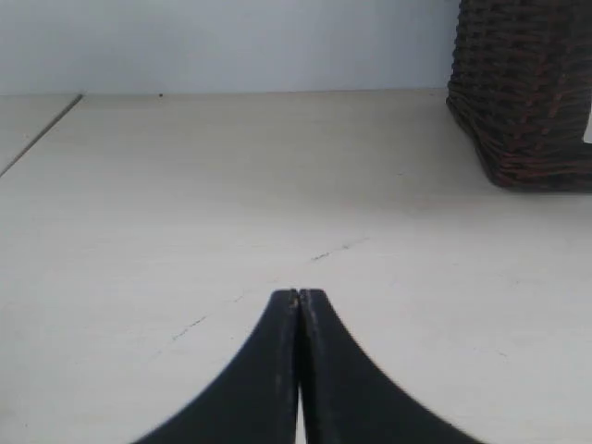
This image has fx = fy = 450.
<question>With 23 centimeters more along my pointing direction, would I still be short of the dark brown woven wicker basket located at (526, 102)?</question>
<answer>yes</answer>
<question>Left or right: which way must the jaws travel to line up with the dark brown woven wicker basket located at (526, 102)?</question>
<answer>right</answer>
